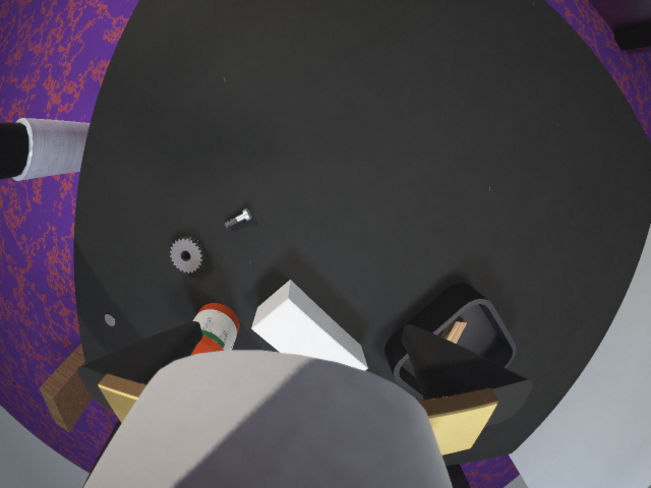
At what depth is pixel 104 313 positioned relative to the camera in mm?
283

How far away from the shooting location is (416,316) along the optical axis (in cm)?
30.8

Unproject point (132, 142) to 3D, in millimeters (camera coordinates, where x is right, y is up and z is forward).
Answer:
(-207, 109, 230)

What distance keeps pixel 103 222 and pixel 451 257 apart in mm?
414

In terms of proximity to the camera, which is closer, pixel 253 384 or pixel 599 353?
pixel 253 384

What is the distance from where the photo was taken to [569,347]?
0.378 meters

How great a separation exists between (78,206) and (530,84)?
0.589 m

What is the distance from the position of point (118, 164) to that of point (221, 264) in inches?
6.61

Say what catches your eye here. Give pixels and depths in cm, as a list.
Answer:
- block (304, 328): 25.3 cm
- tray (472, 337): 32.7 cm
- coin (110, 319): 28.4 cm
- gear (182, 256): 26.1 cm
- bolt (239, 218): 25.5 cm

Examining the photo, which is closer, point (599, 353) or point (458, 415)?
point (458, 415)

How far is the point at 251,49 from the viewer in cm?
21.5

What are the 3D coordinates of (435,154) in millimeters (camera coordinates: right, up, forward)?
(115, 93, 258)

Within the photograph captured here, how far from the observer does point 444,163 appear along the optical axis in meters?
0.261

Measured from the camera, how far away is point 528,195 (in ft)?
0.912

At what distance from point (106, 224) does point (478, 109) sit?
1.469ft

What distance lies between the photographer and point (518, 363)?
1.195 feet

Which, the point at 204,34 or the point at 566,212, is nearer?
the point at 204,34

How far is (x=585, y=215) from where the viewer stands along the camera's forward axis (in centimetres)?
29.4
